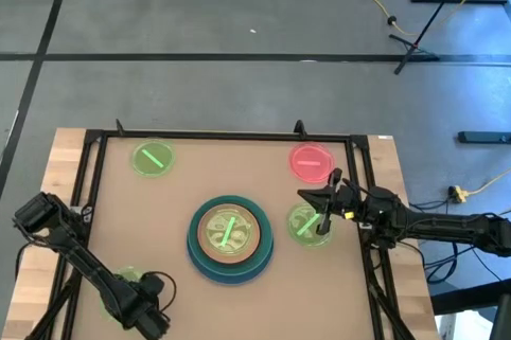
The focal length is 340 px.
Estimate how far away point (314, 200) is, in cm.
88.7
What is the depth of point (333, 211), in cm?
88.2
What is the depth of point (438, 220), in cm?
82.3
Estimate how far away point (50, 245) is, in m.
0.64
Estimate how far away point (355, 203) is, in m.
0.87
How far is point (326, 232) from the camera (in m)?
0.85
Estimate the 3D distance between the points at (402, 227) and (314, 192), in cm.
23.0
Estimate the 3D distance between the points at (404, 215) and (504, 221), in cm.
22.1
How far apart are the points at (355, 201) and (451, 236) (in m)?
0.25
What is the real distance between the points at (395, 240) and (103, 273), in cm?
75.7
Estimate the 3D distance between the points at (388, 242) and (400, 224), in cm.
9.2
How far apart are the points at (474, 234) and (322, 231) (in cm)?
34.7
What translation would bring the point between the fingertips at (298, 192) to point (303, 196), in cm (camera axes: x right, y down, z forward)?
1.2, 1.1, -0.7
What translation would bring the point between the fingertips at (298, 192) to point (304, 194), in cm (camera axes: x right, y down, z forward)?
1.4, 0.6, -1.0
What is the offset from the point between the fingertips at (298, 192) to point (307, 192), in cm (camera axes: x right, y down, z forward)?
2.3, 0.0, -0.9
